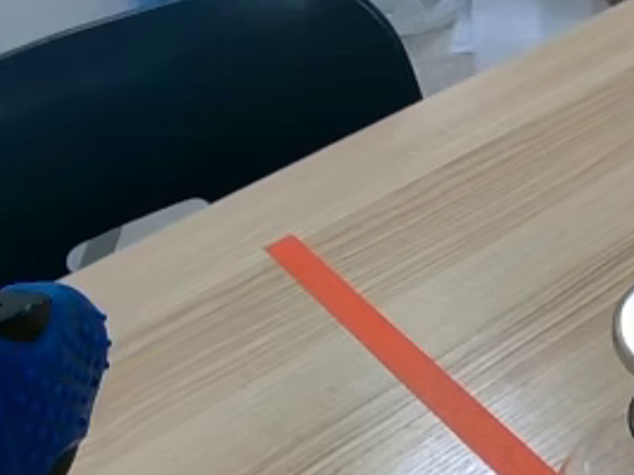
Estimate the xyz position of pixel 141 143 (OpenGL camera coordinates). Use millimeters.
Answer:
(-117, 62, -644)

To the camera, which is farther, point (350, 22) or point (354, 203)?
point (350, 22)

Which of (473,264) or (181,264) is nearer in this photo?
(473,264)

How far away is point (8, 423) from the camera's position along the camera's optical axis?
0.320ft

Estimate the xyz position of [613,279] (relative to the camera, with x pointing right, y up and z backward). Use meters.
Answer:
(0.156, -0.022, -0.478)

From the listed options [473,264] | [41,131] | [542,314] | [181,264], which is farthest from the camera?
[41,131]

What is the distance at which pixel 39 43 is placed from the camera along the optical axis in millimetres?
637

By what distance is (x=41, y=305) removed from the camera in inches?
4.04

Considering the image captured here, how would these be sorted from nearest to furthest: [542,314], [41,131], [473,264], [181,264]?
[542,314], [473,264], [181,264], [41,131]

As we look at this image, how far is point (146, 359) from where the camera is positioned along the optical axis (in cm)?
49.6

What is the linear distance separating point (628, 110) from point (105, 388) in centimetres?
36.6

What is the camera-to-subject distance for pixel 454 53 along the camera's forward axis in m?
2.142

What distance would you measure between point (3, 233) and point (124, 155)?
93mm

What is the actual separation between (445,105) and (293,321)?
0.719ft

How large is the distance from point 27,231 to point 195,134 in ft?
0.419

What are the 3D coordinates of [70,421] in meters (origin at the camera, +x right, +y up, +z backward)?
(-0.028, -0.021, -0.108)

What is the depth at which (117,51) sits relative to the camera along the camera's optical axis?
25.25 inches

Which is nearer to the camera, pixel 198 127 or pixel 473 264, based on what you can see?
pixel 473 264

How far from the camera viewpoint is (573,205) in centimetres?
53.2

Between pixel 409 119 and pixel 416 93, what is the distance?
5.7 cm

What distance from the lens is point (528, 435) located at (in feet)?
1.353

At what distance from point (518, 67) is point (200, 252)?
269mm

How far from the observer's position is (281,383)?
0.465 m
